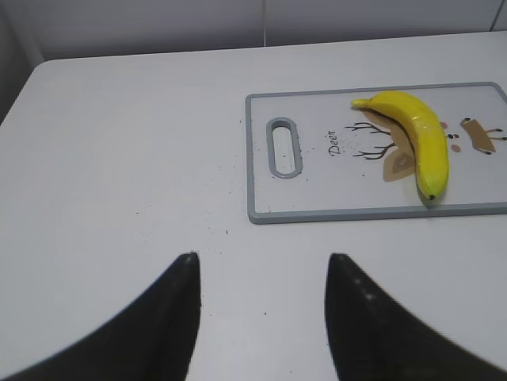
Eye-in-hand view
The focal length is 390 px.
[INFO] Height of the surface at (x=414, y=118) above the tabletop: 3.6 cm.
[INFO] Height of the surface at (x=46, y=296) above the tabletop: 0.0 cm.
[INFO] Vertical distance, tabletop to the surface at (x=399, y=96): 3.5 cm.
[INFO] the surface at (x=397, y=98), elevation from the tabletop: 3.4 cm.
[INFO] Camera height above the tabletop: 35.0 cm.
